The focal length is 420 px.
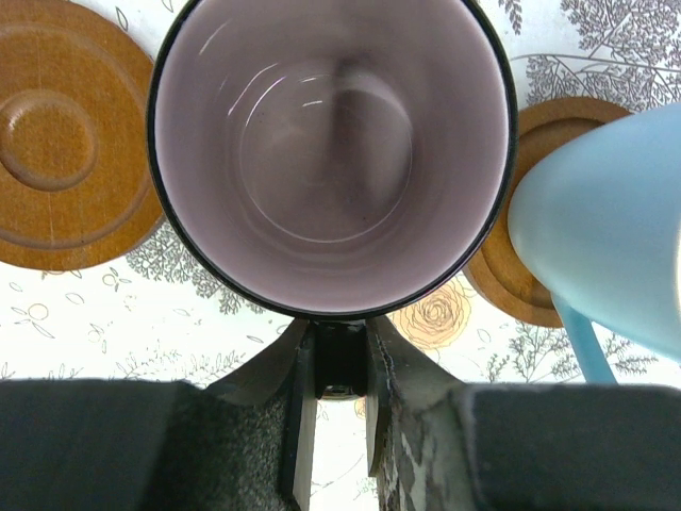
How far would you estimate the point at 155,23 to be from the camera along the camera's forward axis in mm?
175

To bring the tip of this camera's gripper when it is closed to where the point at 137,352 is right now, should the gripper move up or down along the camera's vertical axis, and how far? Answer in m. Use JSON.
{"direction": "down", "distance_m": 0.026}

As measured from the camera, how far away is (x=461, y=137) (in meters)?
0.118

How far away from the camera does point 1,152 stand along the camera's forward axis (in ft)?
0.560

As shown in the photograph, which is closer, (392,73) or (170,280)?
(392,73)

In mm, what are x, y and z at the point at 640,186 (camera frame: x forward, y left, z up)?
(108, -77, 19)

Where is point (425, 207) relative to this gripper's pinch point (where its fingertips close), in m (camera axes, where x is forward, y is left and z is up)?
(-0.018, -0.026, 0.035)

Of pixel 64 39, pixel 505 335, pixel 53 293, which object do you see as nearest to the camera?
pixel 64 39

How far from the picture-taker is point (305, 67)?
0.133 meters

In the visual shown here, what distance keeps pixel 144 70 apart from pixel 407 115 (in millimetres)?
109

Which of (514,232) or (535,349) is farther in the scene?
(535,349)

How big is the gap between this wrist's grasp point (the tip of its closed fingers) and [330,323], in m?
0.031

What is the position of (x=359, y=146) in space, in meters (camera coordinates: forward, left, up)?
(0.147, -0.005, 0.040)

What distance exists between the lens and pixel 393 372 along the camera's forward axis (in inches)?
3.35

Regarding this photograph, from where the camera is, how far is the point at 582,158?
0.142 meters

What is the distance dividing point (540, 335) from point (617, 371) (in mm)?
52

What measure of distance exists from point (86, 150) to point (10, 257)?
5.5cm

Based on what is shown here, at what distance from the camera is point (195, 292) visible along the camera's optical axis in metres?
0.195

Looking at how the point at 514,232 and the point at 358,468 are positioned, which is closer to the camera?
the point at 514,232

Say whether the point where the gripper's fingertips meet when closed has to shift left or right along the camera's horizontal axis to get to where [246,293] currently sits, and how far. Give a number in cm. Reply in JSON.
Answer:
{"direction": "left", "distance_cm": 2.3}

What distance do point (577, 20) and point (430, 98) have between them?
0.124 meters

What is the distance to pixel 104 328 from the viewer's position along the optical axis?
19.4 cm

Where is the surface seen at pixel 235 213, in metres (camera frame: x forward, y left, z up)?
(0.128, 0.033, 0.014)

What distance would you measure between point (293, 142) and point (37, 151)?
0.115 metres

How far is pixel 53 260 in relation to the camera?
0.176 metres

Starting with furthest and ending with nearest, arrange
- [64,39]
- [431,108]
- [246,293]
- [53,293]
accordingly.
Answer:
1. [53,293]
2. [64,39]
3. [431,108]
4. [246,293]

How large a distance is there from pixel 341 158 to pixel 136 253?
0.354 ft
